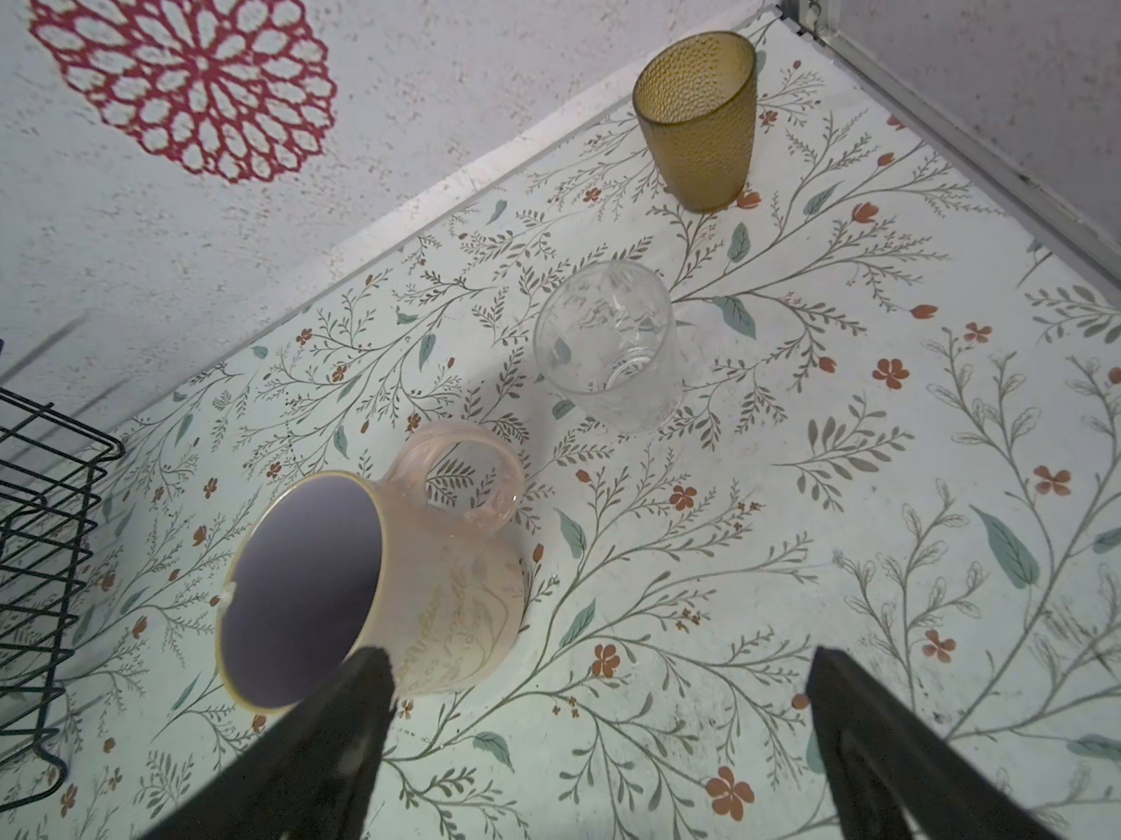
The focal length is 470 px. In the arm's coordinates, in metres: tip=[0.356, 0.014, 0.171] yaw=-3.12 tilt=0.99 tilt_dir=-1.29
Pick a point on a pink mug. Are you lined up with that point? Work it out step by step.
Pink mug: pixel (444, 582)
Going straight down, the gripper lands at: (717, 670)
Error right in the image: about -0.100 m
Error up in the image: about 0.032 m
Image right, in the arm's axes = (cos(yaw), sin(yaw)) = (cos(-3.12), sin(-3.12)) = (-1.000, -0.022)
Image up, in the arm's axes = (-sin(yaw), cos(yaw)) = (0.022, -1.000)
Move = error right * image right + error up * image up = -0.100 * (-1.000, -0.022) + 0.032 * (0.022, -1.000) = (0.101, -0.030) m
Goal = tip + move = (0.356, 0.014) + (0.101, -0.030) = (0.457, -0.016) m
Distance to move = sqrt(0.101^2 + (-0.030)^2) = 0.105 m
Lined up (within 0.02 m)? 0.105 >= 0.02, so no
